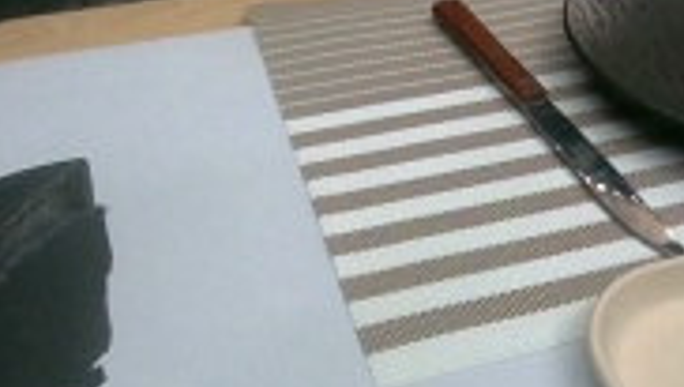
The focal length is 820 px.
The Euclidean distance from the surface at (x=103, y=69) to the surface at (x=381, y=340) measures 222 millimeters.
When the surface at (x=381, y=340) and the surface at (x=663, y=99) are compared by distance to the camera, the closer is the surface at (x=381, y=340).
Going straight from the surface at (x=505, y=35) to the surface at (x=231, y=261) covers 190 millimeters.
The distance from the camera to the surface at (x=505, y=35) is 396 millimeters.
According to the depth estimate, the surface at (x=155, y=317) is 268 millimeters from the camera.
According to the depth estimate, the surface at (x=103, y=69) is 402 millimeters from the camera.
